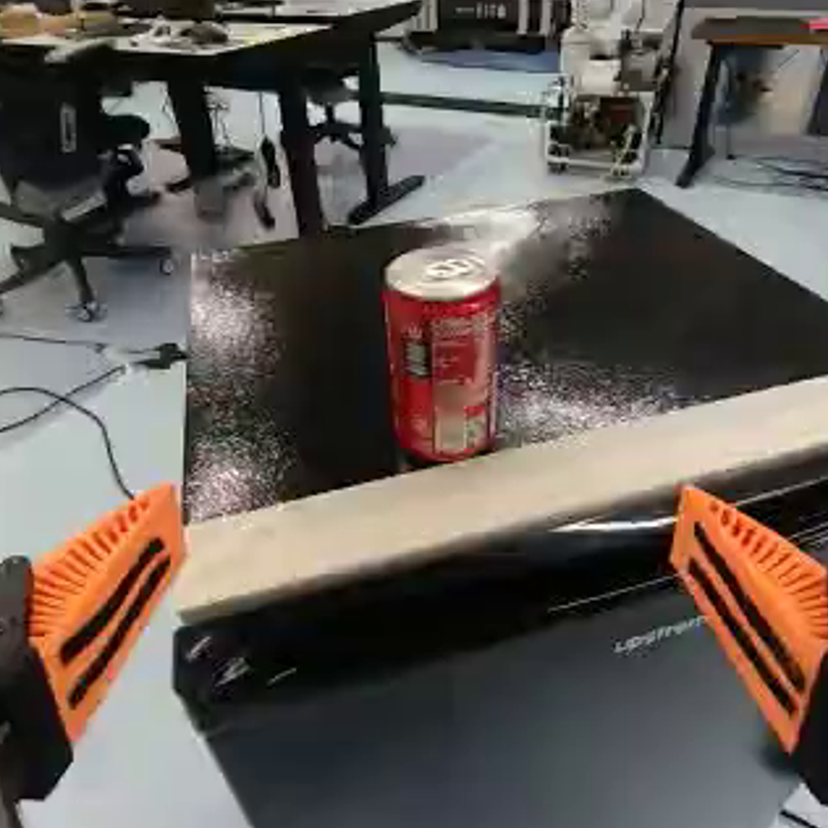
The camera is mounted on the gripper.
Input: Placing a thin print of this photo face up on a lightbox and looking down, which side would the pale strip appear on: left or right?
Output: right
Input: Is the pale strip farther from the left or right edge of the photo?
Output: left
